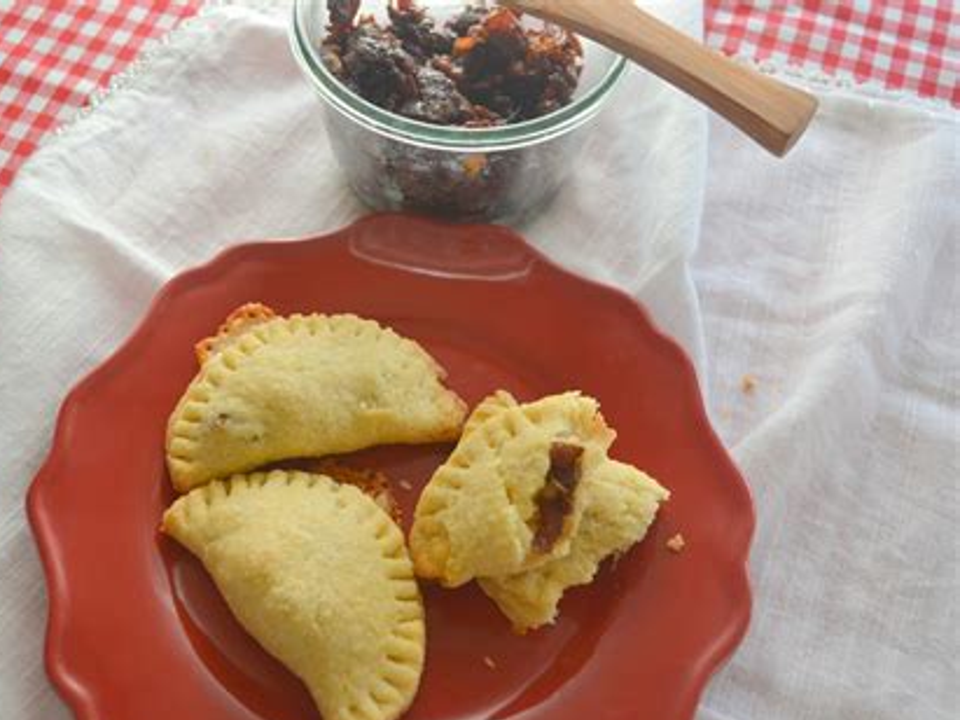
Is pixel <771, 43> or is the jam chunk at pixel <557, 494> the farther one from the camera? Pixel <771, 43> is deeper.
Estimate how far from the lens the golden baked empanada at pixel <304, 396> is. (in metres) About 0.627 m.
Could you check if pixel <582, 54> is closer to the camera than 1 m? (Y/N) Y
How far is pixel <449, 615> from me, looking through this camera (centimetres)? 60.9 cm, roughly.
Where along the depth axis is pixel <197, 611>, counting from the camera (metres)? Maybe 0.607 m.
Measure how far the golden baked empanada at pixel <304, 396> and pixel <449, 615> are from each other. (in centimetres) About 8.8 cm.
